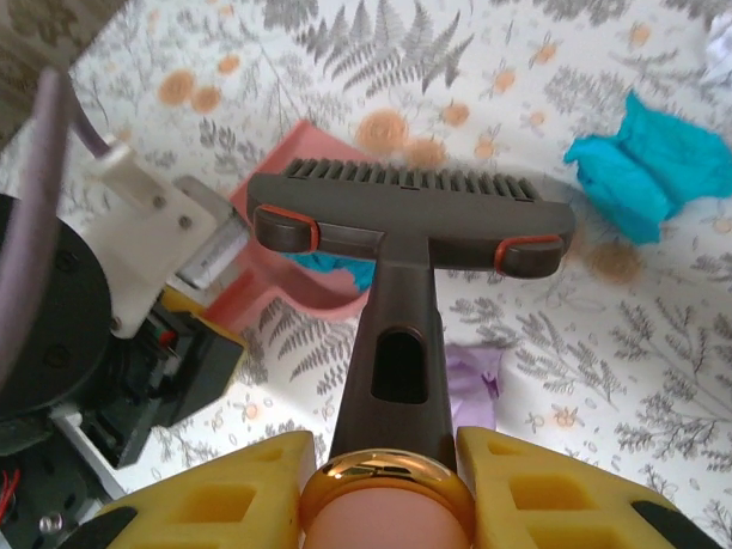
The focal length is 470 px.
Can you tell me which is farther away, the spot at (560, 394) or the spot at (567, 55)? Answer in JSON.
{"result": "spot at (567, 55)"}
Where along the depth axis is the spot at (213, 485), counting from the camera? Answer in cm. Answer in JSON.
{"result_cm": 7}
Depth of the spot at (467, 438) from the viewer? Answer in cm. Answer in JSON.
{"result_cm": 8}
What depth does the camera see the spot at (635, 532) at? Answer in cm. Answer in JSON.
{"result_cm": 6}
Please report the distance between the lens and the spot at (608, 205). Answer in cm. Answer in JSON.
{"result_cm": 27}
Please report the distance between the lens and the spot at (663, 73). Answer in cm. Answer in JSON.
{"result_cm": 31}
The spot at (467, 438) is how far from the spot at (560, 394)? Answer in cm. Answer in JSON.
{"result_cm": 21}
